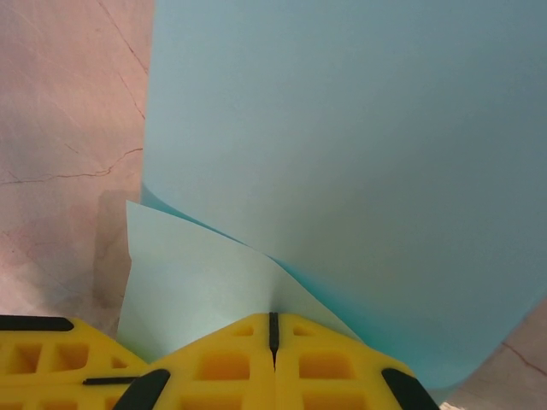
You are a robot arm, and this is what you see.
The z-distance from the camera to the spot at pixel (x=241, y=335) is 7.9 centimetres.
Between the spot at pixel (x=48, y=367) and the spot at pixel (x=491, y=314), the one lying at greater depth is the spot at pixel (x=48, y=367).
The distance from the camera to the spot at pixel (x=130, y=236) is 11.0 centimetres.
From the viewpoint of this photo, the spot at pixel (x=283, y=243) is 8.4 centimetres away.
